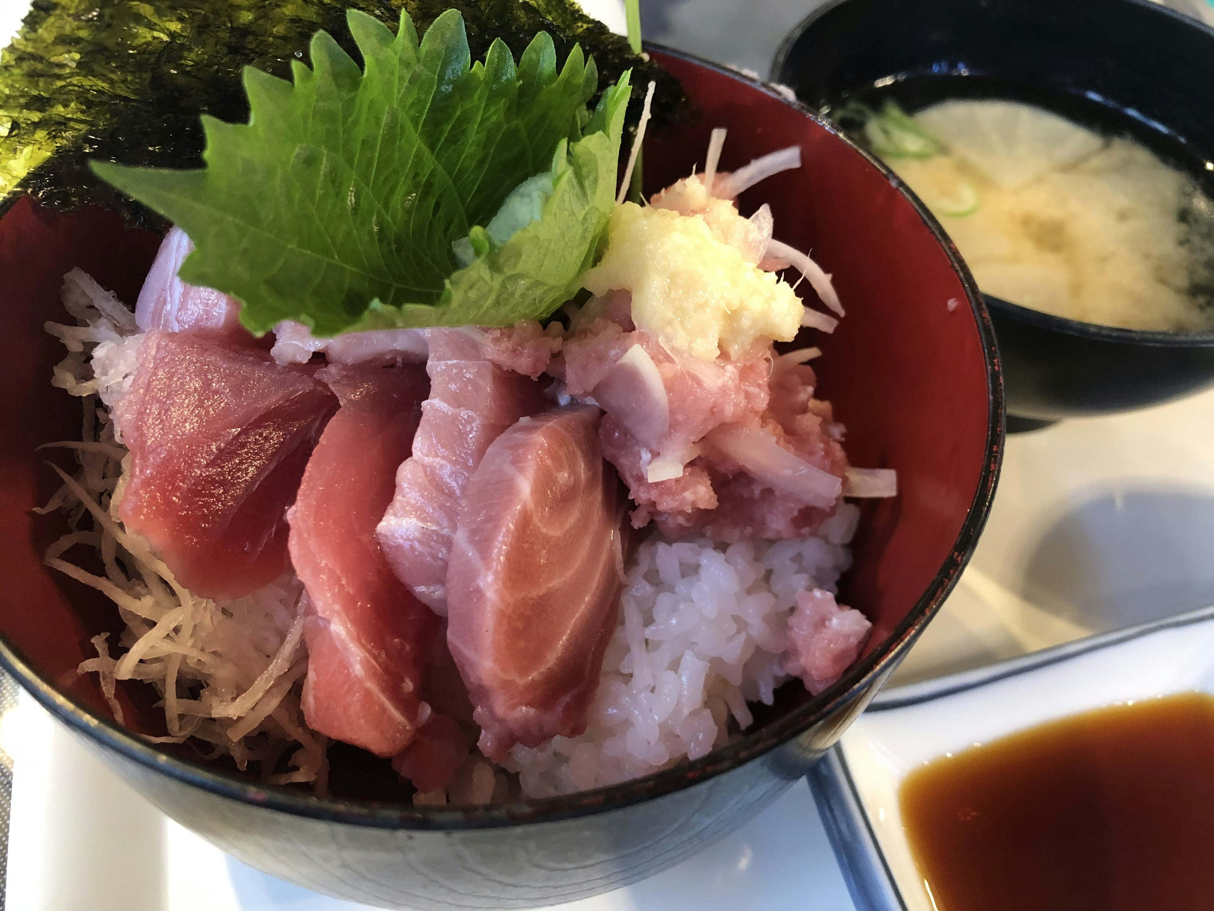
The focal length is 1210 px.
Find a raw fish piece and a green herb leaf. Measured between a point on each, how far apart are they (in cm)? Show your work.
Raw fish piece: at (357, 570), depth ≈ 18.2 cm
Green herb leaf: at (397, 185), depth ≈ 18.0 cm
Gap across the image ≈ 5.8 cm
Depth gap = 18.2 - 18.0 = 0.2 cm
Total distance = sqrt(gap across the image^2 + depth gap^2) = sqrt(5.8^2 + 0.2^2) = 5.8 cm
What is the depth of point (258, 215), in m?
0.16
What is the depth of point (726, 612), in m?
0.20
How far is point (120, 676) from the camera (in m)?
0.18
